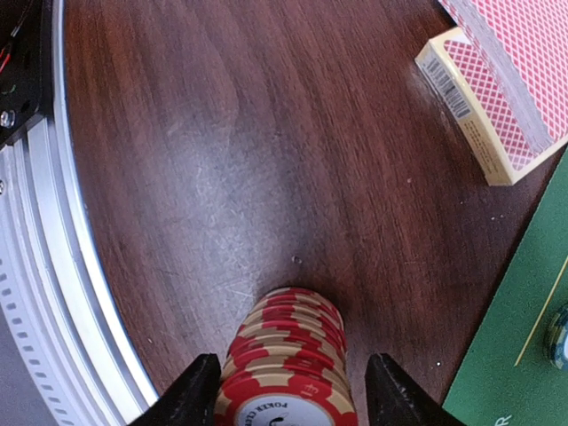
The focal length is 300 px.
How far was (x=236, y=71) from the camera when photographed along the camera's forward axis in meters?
0.122

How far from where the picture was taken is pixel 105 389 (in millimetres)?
141

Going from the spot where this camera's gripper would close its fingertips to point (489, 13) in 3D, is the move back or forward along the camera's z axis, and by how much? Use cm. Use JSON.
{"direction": "back", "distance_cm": 1.7}

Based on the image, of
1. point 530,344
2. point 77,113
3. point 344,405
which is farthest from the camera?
point 77,113

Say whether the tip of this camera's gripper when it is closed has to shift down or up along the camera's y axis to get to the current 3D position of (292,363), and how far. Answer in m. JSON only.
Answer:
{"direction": "up", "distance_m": 0.017}

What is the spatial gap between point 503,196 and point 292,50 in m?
0.114

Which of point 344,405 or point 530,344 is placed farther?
point 530,344

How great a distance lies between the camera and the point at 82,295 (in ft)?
0.453

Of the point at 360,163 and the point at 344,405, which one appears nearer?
the point at 344,405

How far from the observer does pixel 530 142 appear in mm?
87

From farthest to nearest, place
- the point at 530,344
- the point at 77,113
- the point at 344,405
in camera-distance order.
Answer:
the point at 77,113, the point at 530,344, the point at 344,405

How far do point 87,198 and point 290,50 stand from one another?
12.6 cm

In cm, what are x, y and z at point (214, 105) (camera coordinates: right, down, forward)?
(-3.3, -4.6, 12.4)

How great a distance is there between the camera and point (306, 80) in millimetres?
119

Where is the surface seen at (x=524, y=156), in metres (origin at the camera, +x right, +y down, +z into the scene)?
(0.091, -0.021, 0.091)

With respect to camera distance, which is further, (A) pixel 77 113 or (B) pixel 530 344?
(A) pixel 77 113

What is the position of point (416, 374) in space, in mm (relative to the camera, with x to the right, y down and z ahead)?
(61, 78, 121)

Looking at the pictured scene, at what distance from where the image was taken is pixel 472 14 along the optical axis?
7.9cm

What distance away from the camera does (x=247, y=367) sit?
6.8 cm

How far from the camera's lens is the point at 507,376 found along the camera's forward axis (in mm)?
113

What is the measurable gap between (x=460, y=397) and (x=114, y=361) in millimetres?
190

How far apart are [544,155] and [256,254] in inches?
5.07

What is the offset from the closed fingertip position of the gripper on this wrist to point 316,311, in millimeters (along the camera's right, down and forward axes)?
(8, -20, 8)

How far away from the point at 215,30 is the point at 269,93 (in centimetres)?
4.4

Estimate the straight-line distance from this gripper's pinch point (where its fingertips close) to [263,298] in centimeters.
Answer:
3.3

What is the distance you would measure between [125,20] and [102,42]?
1.8cm

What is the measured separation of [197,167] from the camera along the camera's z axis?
4.98 inches
